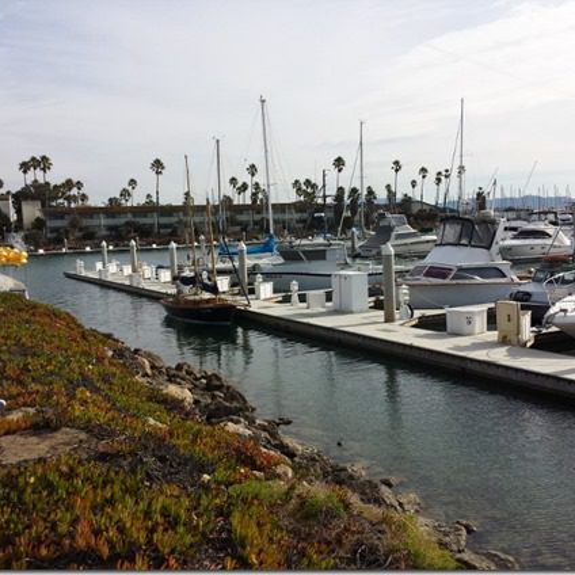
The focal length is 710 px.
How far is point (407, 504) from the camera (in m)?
10.922
